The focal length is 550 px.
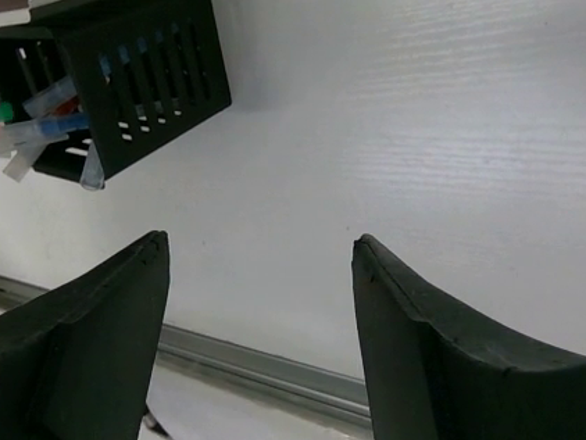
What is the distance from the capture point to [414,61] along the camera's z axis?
26.4 centimetres

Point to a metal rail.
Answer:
(268, 361)

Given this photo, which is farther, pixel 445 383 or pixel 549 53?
pixel 549 53

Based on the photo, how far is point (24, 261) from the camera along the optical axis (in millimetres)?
703

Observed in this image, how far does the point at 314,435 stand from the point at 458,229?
278 mm

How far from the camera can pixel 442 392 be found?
6.9cm

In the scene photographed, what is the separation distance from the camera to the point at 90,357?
3.59 inches

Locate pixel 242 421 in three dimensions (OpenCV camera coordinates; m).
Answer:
(-0.051, 0.202, 0.566)

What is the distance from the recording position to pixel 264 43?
30.8 cm

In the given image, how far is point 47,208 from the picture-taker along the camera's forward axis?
58.3 cm

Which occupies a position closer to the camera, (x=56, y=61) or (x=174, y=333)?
(x=56, y=61)

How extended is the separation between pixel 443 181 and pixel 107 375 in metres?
0.23

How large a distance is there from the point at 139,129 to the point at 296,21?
103 mm

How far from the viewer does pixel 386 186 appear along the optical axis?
0.31m

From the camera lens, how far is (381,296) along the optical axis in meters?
0.11

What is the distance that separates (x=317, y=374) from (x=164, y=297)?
13.07 inches

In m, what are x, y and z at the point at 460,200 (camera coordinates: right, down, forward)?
(0.089, -0.011, 0.292)

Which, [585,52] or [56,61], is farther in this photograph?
[56,61]

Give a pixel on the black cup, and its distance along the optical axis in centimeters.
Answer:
[150,74], 28.7 centimeters
